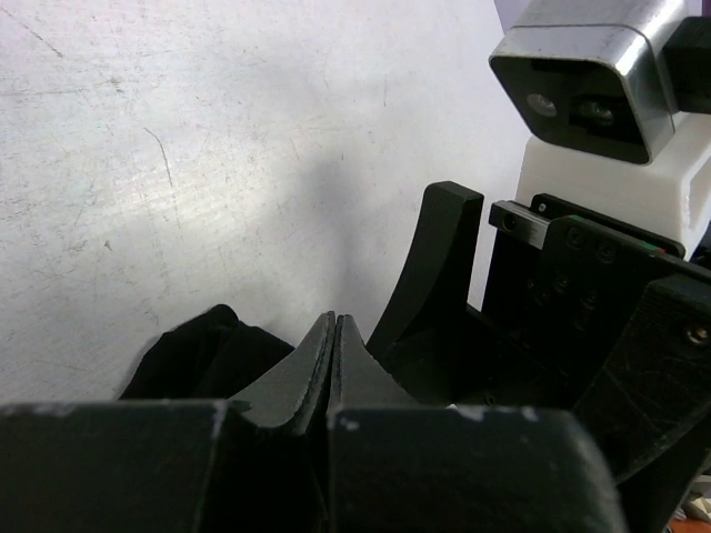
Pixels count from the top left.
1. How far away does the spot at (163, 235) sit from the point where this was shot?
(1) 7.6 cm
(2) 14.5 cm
(2)
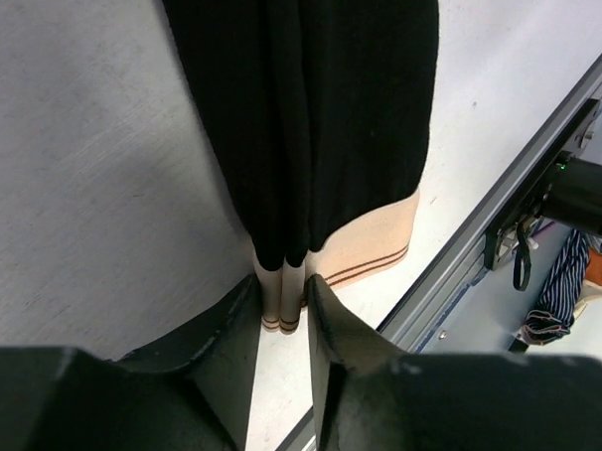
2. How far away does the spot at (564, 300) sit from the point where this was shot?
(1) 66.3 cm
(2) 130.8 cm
(1)
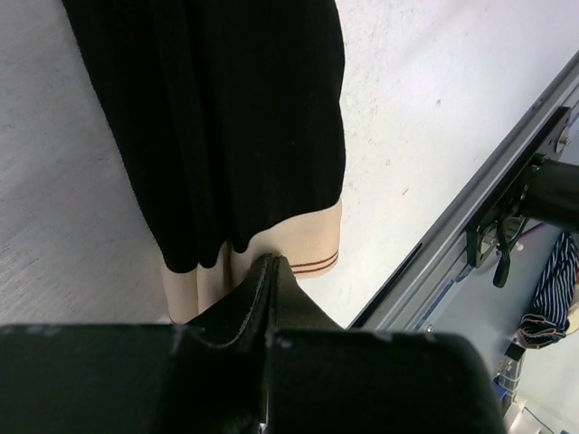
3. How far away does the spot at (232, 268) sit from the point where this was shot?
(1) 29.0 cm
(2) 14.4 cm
(2)
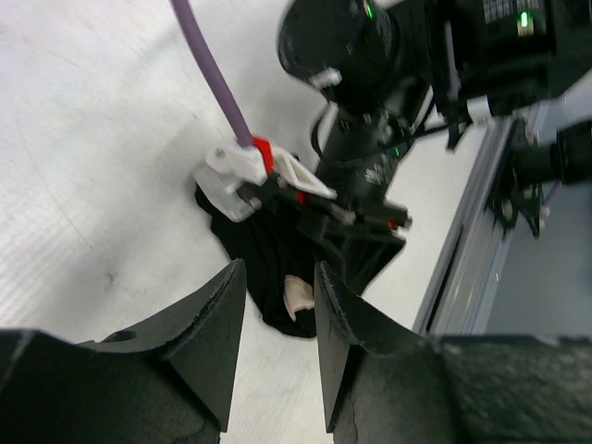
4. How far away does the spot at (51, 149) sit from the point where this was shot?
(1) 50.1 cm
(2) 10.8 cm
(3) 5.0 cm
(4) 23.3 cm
(4)
